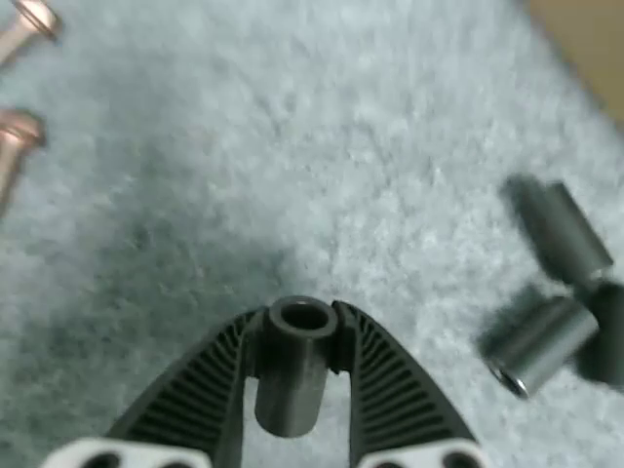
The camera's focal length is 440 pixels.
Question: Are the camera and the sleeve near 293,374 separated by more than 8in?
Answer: no

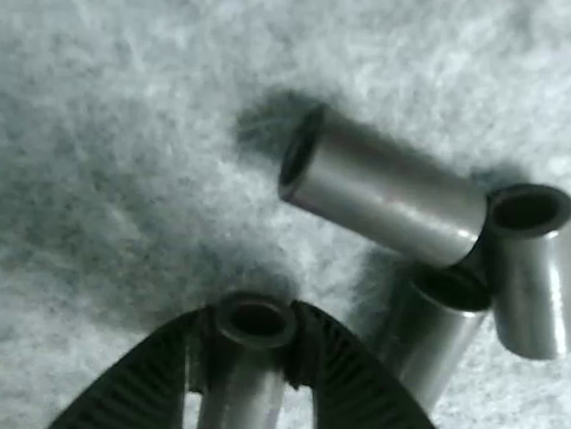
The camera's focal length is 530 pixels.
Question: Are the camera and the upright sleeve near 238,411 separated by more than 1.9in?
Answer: yes

